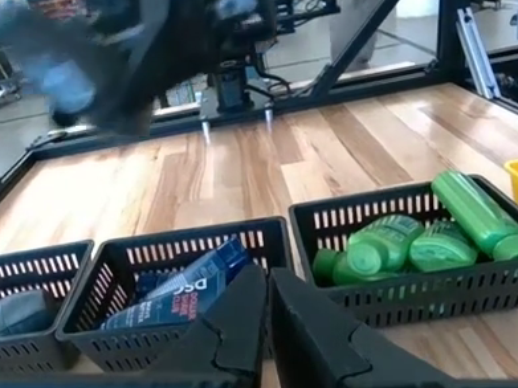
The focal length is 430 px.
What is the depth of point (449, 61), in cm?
70.6
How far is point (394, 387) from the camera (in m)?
0.05
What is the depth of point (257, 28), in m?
0.27
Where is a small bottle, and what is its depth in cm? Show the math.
Pixel: (443, 250)
Opposite edges: (409, 250), (470, 241)
Size in pixels = √((470 - 409)² + (250 - 241)²) = 62 px
Real size ≈ 4.3 cm
Depth = focal length × real size / size in pixels = 430 × 4.3 / 62 = 29.8 cm
